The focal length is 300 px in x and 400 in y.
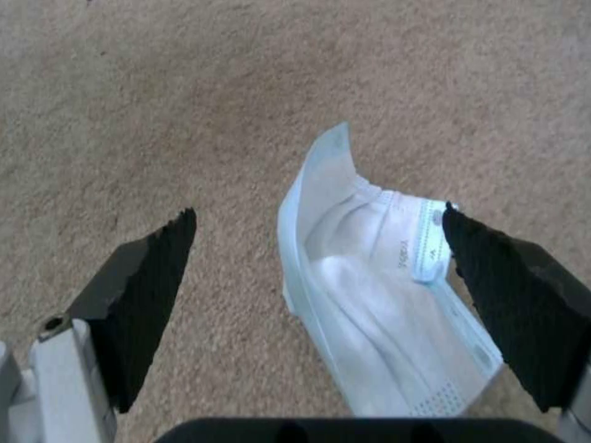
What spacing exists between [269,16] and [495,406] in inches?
11.23

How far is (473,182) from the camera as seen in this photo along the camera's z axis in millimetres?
182

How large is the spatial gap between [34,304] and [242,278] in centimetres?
12.0

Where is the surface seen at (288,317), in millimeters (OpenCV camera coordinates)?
(-4, 37, 154)

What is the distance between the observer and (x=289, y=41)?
0.876 feet

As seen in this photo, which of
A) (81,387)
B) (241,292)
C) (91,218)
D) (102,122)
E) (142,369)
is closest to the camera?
(81,387)

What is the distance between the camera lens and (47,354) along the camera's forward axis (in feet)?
0.201

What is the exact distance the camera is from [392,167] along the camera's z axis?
0.193 m

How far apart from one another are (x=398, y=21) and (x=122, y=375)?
0.285 metres

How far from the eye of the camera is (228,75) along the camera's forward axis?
0.252 m

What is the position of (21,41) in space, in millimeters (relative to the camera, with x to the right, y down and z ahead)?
(-282, -139, 310)

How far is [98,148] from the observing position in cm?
22.6

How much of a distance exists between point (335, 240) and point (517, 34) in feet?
0.724

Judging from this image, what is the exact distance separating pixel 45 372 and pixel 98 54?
0.302m

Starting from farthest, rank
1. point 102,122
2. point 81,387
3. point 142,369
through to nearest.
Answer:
point 102,122 → point 142,369 → point 81,387

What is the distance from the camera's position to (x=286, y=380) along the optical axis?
14.1cm

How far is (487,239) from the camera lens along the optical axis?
9.6 cm

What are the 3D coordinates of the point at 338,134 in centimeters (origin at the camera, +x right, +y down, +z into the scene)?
(2.6, -3.9, 17.9)

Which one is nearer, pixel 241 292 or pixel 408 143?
pixel 241 292

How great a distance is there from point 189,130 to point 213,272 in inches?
3.86

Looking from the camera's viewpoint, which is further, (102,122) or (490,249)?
(102,122)

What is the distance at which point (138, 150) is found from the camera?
0.723ft

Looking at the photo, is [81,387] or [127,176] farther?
[127,176]
